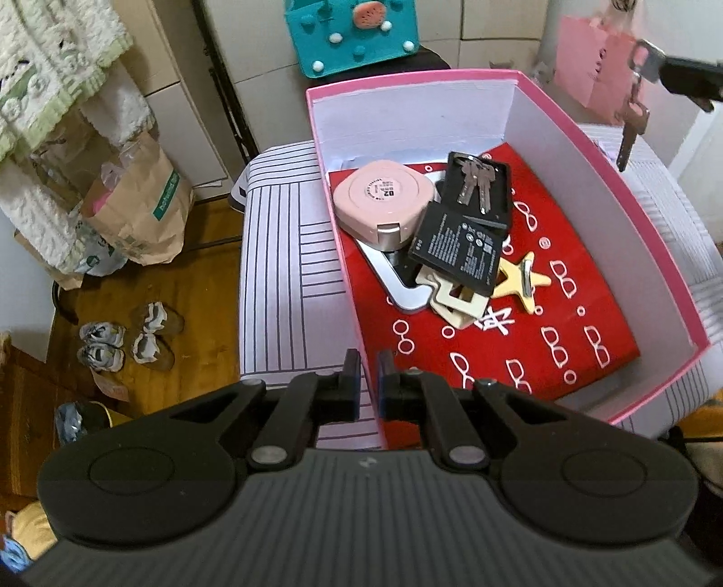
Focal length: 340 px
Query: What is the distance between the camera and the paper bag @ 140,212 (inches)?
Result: Its depth is about 30.4 in.
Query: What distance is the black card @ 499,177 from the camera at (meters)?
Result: Maybe 0.277 m.
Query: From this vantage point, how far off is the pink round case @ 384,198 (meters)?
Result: Its depth is about 0.254 m.
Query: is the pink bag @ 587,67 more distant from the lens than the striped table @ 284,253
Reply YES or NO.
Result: YES
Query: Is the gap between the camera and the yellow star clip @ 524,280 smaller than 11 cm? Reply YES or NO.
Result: NO
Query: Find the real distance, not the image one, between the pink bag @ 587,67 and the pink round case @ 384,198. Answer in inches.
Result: Best guess: 35.6 in.
